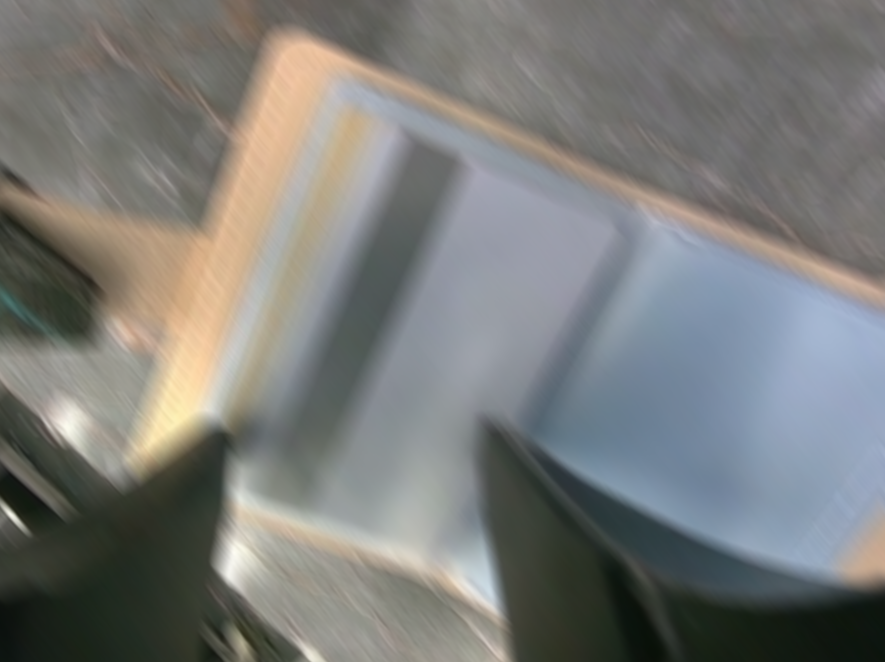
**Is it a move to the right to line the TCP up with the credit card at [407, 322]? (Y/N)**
Y.

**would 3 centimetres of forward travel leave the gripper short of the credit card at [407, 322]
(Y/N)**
N.

